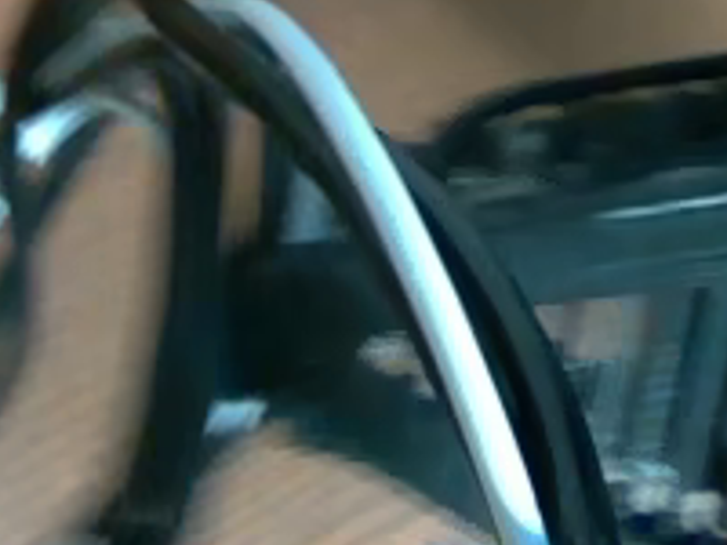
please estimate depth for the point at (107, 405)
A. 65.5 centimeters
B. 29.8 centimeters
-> B
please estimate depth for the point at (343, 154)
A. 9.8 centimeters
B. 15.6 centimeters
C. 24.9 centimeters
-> A
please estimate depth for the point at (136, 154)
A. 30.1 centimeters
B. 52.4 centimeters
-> A
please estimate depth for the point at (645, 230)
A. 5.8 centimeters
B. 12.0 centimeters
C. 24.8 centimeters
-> B
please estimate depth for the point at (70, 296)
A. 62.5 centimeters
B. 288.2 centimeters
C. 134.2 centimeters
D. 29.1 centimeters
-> D
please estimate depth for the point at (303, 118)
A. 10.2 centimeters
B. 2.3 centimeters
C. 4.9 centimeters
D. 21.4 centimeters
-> A
